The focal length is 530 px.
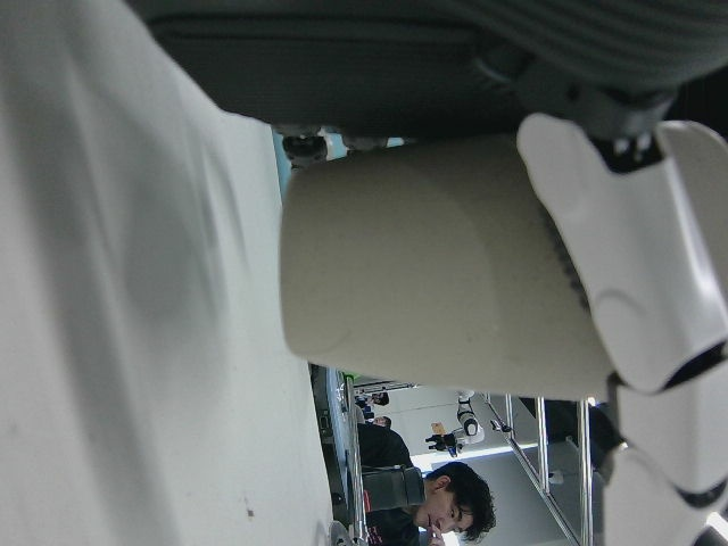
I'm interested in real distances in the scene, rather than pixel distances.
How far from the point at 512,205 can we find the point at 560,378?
3.6cm

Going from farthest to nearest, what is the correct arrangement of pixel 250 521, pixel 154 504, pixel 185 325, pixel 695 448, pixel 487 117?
1. pixel 250 521
2. pixel 185 325
3. pixel 154 504
4. pixel 487 117
5. pixel 695 448

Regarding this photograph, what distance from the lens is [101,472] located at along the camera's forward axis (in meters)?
0.104

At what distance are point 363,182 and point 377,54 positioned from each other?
4.0cm

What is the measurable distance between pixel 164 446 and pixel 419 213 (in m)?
0.090

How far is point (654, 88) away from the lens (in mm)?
65

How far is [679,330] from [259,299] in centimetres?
25.7

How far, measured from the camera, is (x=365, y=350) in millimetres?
115

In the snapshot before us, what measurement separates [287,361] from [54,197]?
0.290 m

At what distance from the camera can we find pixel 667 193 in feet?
0.243

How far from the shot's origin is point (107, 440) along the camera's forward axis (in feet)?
0.355

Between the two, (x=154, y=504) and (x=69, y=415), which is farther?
(x=154, y=504)

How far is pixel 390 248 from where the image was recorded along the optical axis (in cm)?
10.9

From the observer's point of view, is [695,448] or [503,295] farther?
[503,295]

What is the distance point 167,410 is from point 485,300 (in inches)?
3.63

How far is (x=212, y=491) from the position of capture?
6.72 inches

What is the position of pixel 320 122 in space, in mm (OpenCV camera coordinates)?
(-9, -28, 100)

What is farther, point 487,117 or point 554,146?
point 487,117

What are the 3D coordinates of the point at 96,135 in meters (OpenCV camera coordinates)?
(-0.063, -0.031, 0.122)

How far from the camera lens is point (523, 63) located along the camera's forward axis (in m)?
0.074

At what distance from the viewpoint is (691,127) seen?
0.340 feet

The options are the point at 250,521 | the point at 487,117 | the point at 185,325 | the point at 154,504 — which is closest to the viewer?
the point at 487,117

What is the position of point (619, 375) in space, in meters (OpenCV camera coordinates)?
(0.042, 0.017, 0.087)
